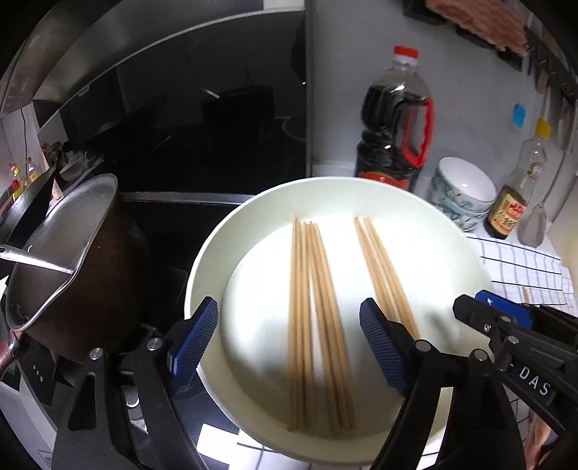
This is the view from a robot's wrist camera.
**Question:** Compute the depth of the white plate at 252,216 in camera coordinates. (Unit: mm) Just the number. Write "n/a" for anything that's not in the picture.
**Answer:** 244

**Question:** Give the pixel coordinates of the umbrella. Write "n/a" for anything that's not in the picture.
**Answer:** n/a

